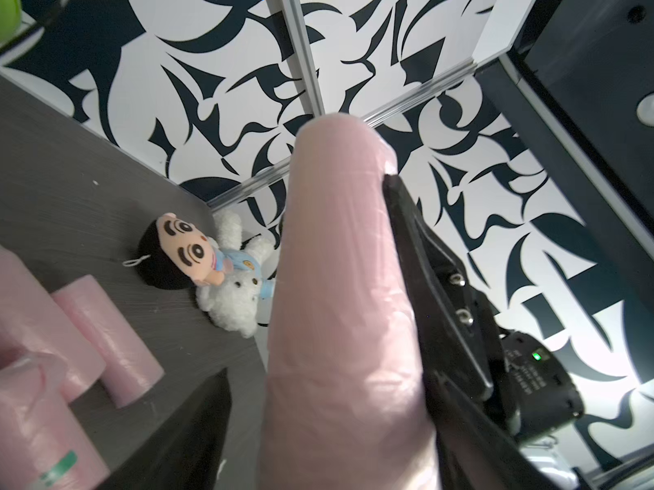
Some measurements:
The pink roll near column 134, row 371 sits 306 millimetres from the camera.
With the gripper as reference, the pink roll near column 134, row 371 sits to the left.
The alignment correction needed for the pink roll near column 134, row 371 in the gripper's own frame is 208 millimetres left and 177 millimetres down.
